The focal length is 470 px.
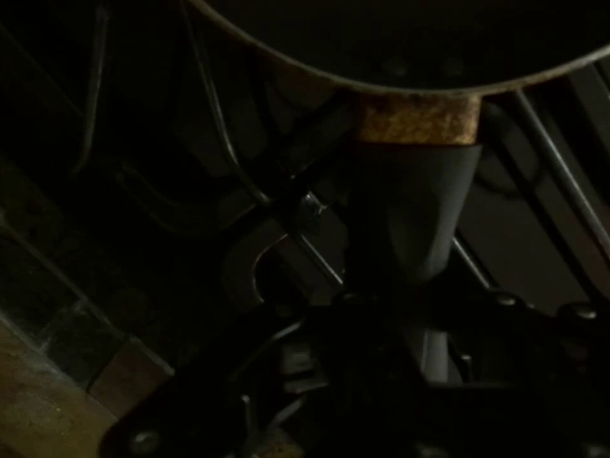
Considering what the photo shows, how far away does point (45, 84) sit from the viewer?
21.4cm

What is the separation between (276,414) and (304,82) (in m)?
0.145

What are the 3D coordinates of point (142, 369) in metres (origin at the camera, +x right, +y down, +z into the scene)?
(-0.101, 0.087, 0.291)

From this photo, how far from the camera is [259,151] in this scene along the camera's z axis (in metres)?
0.218

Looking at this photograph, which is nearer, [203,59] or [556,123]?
[203,59]

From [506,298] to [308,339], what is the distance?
56 mm

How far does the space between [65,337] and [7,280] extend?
4.3 cm

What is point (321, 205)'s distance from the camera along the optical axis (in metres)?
0.218

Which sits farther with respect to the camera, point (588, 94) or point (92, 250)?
point (92, 250)

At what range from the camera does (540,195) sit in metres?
0.214

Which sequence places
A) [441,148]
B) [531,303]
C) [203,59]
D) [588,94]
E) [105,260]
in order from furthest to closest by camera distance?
1. [105,260]
2. [531,303]
3. [588,94]
4. [203,59]
5. [441,148]

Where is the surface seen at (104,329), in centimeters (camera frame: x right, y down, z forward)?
(-12.3, 6.2, 29.0)

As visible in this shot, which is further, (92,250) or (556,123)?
(92,250)

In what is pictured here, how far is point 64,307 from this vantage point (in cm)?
27.5

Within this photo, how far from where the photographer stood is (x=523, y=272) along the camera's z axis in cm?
23.2

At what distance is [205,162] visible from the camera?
0.226 metres

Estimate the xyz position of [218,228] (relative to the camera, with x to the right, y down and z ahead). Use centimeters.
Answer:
(-4.3, 0.0, 23.1)

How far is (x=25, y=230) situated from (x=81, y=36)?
0.414ft

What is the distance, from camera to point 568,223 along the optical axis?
0.218m

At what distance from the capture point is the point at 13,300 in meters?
0.249

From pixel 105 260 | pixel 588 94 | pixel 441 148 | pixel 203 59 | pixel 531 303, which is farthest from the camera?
pixel 105 260

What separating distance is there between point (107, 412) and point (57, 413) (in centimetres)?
2.9

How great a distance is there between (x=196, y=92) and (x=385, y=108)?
110 millimetres
